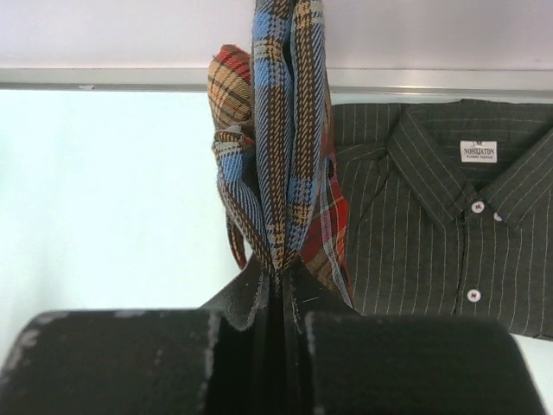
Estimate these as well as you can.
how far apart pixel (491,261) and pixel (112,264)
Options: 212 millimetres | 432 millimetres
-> 432 millimetres
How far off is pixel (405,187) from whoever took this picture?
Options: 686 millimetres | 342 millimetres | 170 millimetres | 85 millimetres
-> 342 millimetres
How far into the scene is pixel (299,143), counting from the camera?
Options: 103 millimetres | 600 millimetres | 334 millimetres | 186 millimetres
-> 103 millimetres
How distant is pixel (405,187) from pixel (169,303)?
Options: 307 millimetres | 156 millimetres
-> 307 millimetres
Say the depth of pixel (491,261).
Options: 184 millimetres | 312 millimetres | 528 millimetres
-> 312 millimetres
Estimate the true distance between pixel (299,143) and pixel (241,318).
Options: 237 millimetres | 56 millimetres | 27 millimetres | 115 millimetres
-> 56 millimetres
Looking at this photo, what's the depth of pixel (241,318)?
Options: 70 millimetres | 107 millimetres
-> 70 millimetres
